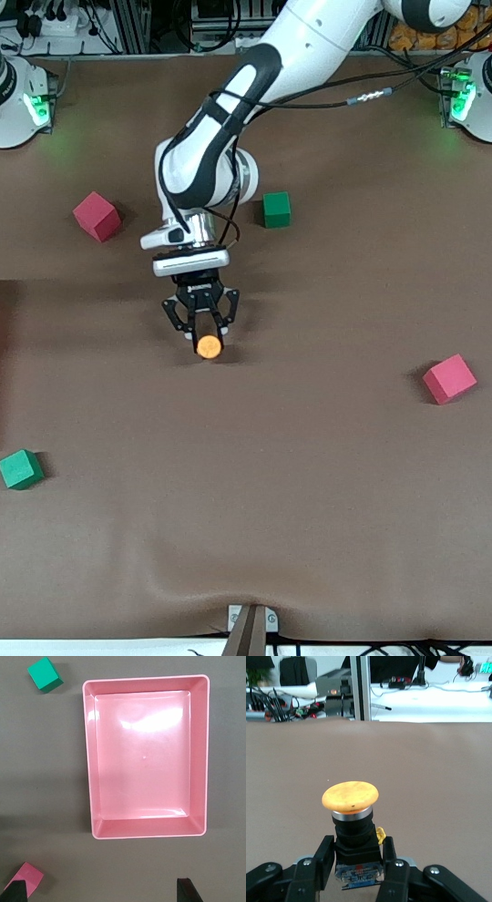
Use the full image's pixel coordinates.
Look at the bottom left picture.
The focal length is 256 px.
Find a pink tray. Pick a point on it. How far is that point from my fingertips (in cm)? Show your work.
Where the fingertips would meet: at (102, 882), depth: about 16.4 cm
Pink tray: at (200, 755), depth: about 53.0 cm
Forward = object depth - fingertip depth = 53.0 - 16.4 = 36.6 cm
Right of the fingertips: about 18.0 cm
Down from the fingertips: about -13.0 cm
Total distance = sqrt(forward^2 + right^2 + down^2) = sqrt(36.6^2 + 18.0^2 + (-13.0)^2) = 42.8 cm
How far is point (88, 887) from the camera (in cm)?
67.6
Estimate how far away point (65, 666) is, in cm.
55.8
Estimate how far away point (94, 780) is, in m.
0.569
